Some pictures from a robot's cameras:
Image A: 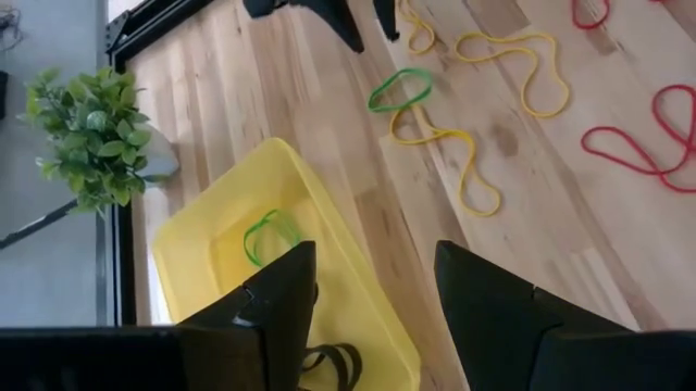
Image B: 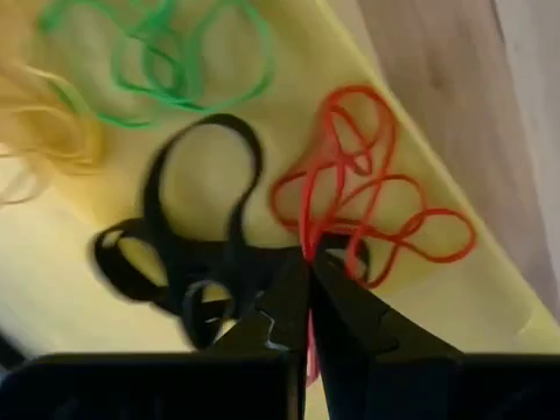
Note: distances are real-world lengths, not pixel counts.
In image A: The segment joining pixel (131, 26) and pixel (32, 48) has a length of 128 inches.
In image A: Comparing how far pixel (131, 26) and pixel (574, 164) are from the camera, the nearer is pixel (574, 164).
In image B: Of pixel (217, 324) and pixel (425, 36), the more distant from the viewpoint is pixel (217, 324).
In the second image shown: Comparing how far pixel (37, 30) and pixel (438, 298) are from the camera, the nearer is pixel (37, 30).
